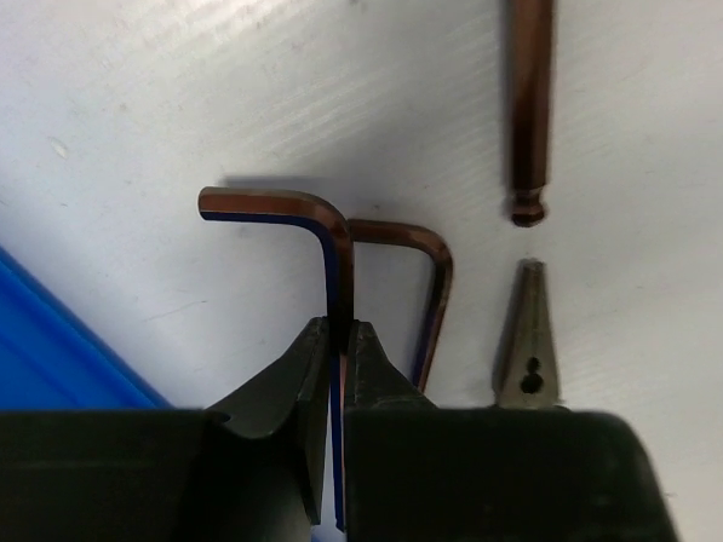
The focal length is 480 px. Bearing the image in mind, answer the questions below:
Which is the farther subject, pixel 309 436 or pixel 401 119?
pixel 401 119

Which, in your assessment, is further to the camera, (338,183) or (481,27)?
(338,183)

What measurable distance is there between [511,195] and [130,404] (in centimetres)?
15.0

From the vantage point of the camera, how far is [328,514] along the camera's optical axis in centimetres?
22.6

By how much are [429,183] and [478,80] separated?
0.030 m

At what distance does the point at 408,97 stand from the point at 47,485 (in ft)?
0.374

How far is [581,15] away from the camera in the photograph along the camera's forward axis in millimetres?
112

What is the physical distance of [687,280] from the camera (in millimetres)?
151

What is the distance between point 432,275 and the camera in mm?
151

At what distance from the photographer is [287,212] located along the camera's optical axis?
0.422 ft

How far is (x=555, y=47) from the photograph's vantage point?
0.116 meters

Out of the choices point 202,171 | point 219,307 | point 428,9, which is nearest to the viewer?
point 428,9

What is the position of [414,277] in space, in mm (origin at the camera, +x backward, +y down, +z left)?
(-152, 2, -17)

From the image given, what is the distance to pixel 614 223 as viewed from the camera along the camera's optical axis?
5.55 inches

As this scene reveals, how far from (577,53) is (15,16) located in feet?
0.447

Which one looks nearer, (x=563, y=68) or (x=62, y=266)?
(x=563, y=68)

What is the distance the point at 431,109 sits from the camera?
124mm

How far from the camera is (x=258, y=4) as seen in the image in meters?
0.112

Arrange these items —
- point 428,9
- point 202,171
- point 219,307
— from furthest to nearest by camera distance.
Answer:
point 219,307 → point 202,171 → point 428,9

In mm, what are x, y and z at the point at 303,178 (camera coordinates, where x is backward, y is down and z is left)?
(-135, -26, 16)

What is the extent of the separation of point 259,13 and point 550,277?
0.112 m

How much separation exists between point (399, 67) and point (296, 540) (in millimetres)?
106

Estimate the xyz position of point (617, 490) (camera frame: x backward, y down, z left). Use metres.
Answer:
(-0.030, 0.014, -0.017)
